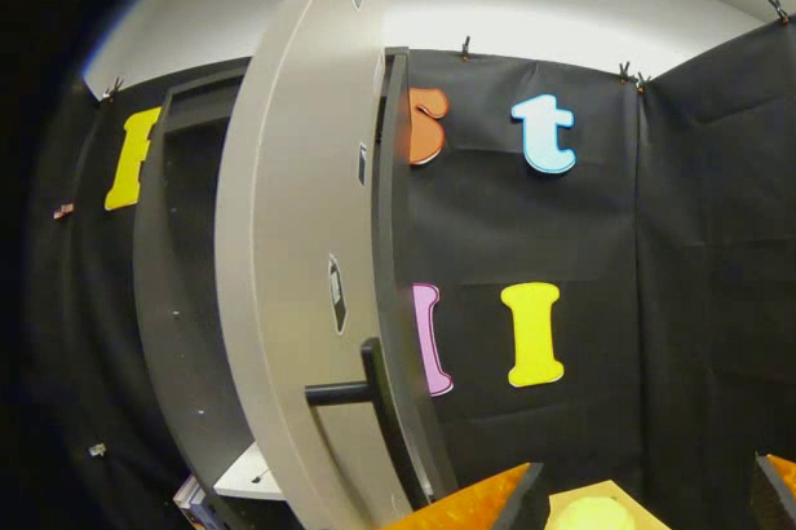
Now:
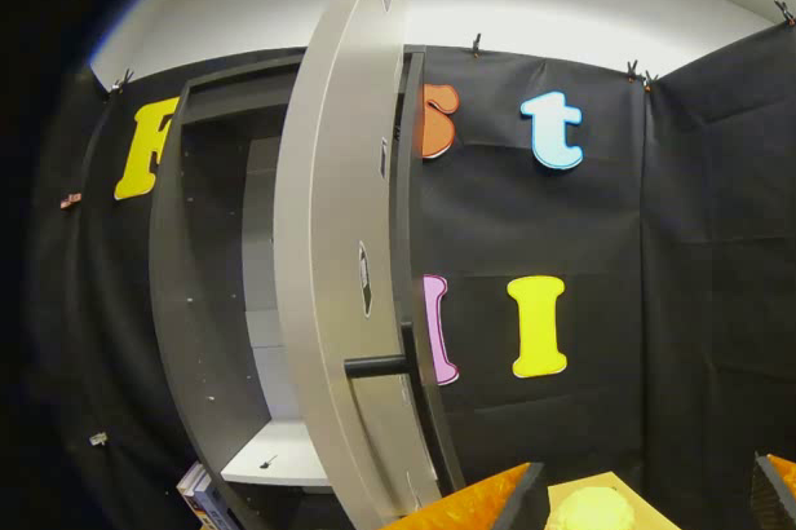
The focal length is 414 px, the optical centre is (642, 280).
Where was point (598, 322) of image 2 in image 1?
[595, 329]
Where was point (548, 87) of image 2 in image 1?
[539, 89]
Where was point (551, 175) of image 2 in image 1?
[543, 179]
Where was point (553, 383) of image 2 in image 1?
[550, 392]
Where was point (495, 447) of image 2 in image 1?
[492, 456]
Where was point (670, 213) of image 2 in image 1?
[664, 217]
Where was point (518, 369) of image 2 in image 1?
[514, 378]
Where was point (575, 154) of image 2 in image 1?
[568, 157]
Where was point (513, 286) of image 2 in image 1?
[507, 293]
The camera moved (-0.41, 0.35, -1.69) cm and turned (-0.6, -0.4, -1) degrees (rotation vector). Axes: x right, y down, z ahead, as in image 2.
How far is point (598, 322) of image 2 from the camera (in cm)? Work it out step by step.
Match in image 1: (595, 329)
Lens distortion: small
With the camera's turn undone = (595, 329) rotated by (0.6, 0.4, 1) degrees = (597, 324)
Shift in y = 324 - 322 = 2 px, too small to triangulate
Depth ~ 111.6 cm
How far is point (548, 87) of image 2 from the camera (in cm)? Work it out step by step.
Match in image 1: (539, 89)
Lens distortion: too large to triangulate
Depth ~ 98.6 cm
